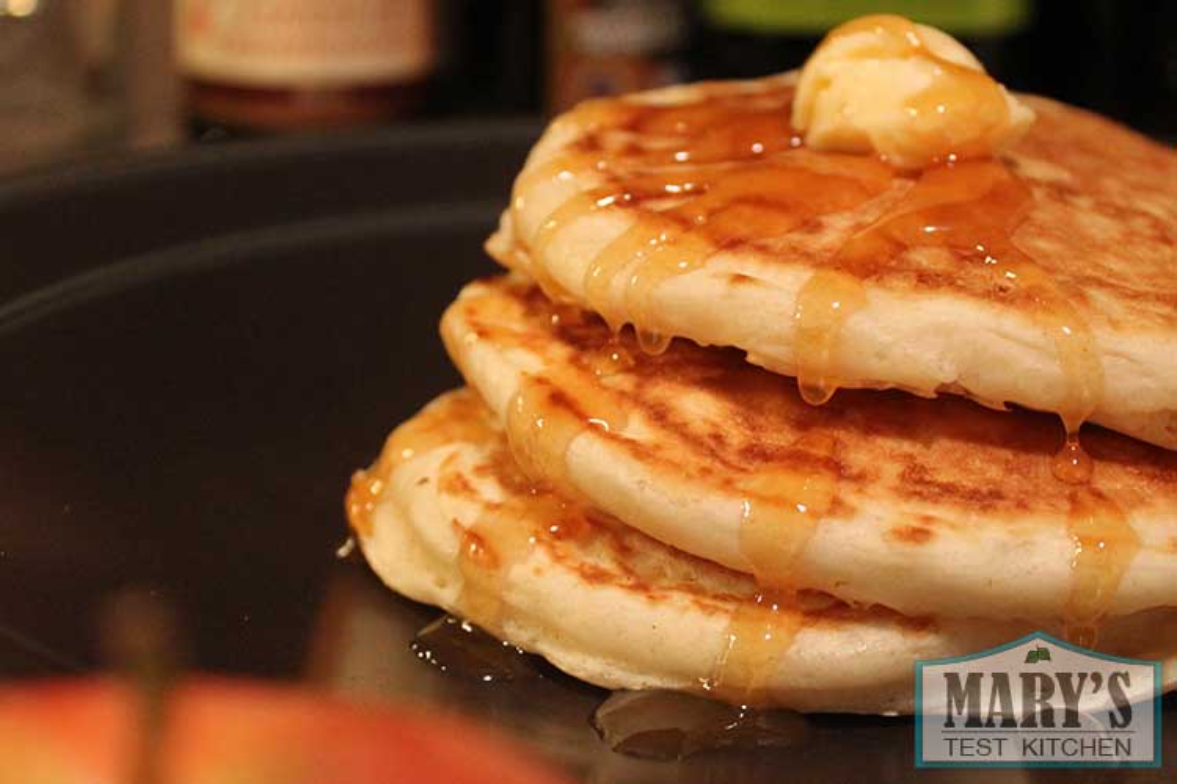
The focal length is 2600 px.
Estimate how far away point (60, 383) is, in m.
0.358
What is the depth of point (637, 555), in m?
0.314
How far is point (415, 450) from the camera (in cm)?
33.8
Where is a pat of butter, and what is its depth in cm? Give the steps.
Location: (903, 98)
Edges: (802, 79), (1031, 119)
Span in pixels = sqrt((1031 - 802)^2 + (119 - 79)^2) = 232 px
Actual span ≈ 3.0 cm
Distance from the camera = focal length * actual span / span in pixels = 2600 * 3.0 / 232 = 33.6 cm
